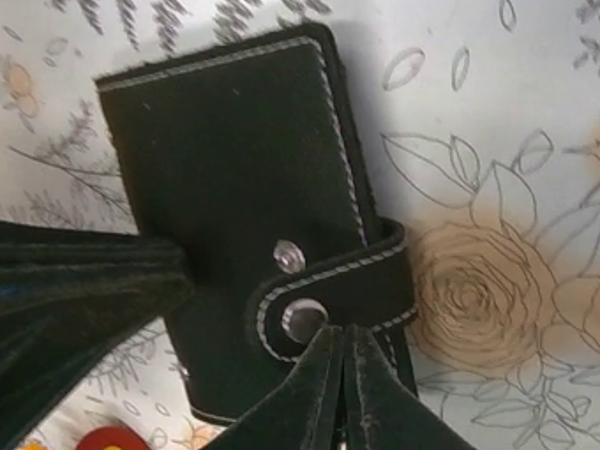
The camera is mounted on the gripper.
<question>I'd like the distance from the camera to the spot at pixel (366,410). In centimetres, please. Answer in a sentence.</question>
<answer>From the lens, the spot at pixel (366,410) is about 9.5 cm away.</answer>
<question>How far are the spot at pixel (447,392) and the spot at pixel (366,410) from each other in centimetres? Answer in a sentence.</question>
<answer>The direct distance between the spot at pixel (447,392) and the spot at pixel (366,410) works out to 9.3 cm.</answer>
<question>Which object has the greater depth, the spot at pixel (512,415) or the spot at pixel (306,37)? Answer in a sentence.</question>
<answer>Comparing how far the spot at pixel (512,415) and the spot at pixel (306,37) are from the camera, the farther is the spot at pixel (512,415).</answer>
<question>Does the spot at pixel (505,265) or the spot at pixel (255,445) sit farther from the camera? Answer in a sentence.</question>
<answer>Ranking the spot at pixel (505,265) and the spot at pixel (255,445) by depth, the farther comes out as the spot at pixel (505,265).</answer>
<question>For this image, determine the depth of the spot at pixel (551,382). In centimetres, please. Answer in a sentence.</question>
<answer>The camera sees the spot at pixel (551,382) at a depth of 16.3 cm.</answer>
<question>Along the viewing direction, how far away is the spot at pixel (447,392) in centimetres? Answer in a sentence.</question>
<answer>Along the camera's viewing axis, the spot at pixel (447,392) is 18.0 cm out.</answer>
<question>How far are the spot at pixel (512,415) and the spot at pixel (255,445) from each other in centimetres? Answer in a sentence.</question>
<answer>Taking depth into account, the spot at pixel (512,415) and the spot at pixel (255,445) are 11.0 cm apart.</answer>
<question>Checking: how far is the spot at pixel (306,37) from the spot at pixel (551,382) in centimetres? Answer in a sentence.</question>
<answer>The real-world distance between the spot at pixel (306,37) and the spot at pixel (551,382) is approximately 9.9 cm.</answer>
